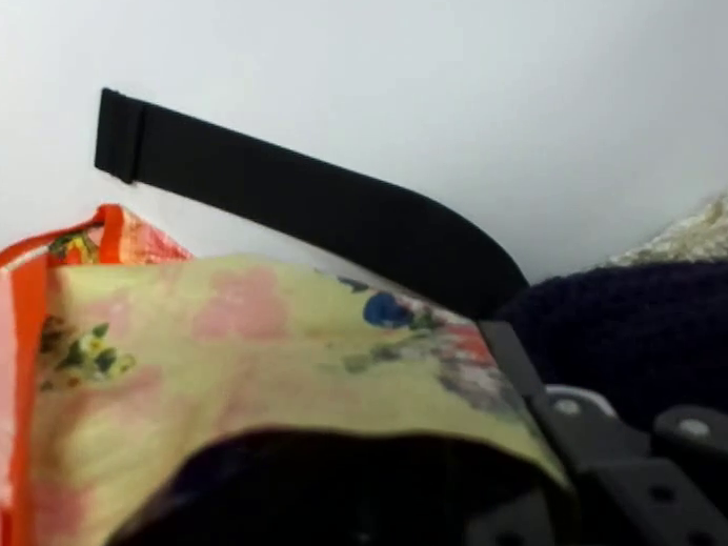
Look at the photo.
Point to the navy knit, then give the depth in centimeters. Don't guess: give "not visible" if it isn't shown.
(666, 350), 24 centimetres
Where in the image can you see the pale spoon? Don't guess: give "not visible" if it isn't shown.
not visible
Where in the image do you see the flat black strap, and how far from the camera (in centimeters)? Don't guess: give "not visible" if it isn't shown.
(307, 184), 33 centimetres
